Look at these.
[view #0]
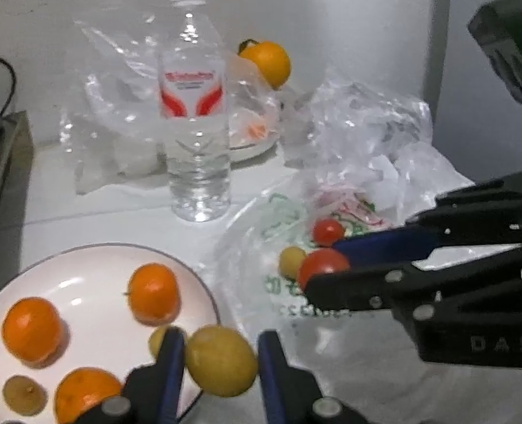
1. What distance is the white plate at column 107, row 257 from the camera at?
10.1 in
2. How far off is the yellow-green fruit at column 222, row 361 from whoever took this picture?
4.2 in
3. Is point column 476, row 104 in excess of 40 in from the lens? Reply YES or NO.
NO
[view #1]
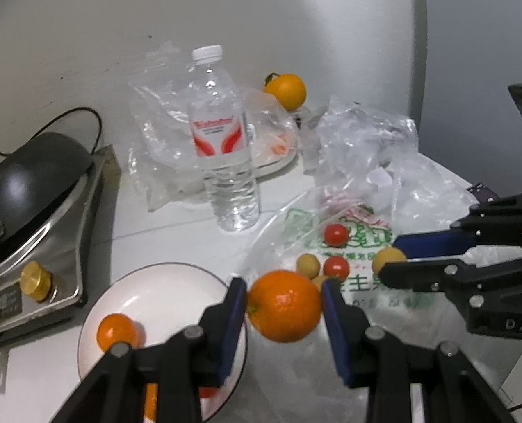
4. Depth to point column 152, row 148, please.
12.8 in
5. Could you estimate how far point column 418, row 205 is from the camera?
11.4 in
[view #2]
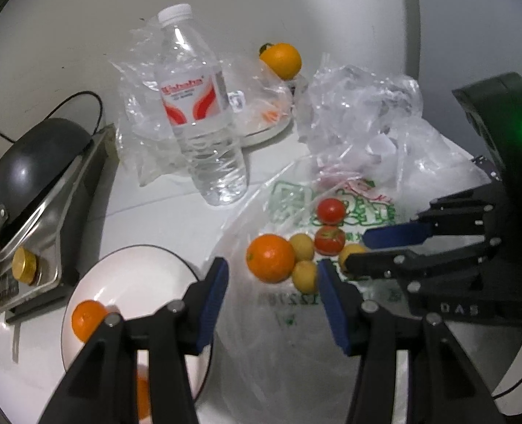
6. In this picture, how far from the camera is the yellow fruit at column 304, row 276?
6.4 in
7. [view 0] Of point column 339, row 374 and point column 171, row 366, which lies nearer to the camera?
Point column 171, row 366
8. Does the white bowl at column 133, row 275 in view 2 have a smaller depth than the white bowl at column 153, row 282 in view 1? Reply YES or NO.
YES
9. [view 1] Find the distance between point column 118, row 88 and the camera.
18.1 in
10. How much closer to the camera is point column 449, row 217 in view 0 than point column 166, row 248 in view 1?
6.5 in
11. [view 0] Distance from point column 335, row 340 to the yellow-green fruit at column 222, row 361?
5.9 in
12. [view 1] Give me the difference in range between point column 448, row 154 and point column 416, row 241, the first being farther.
14.7 in
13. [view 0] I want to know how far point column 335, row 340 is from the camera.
9.2 in
